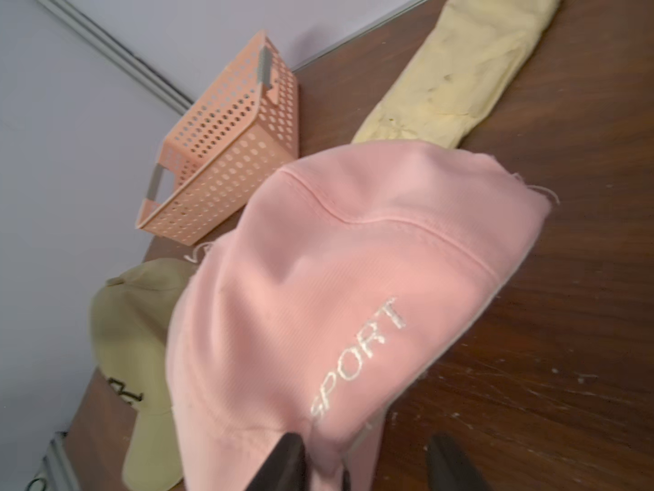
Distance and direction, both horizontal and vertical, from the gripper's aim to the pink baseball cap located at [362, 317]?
0.3 cm right, 3.5 cm up.
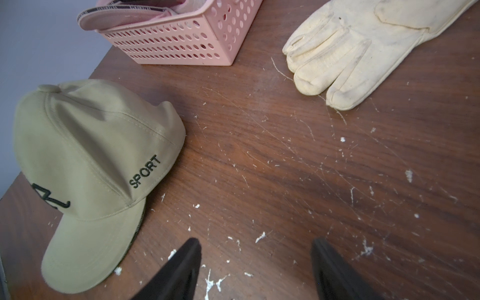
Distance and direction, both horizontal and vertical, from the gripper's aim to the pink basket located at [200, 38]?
7.0 cm left, 11.5 cm up.
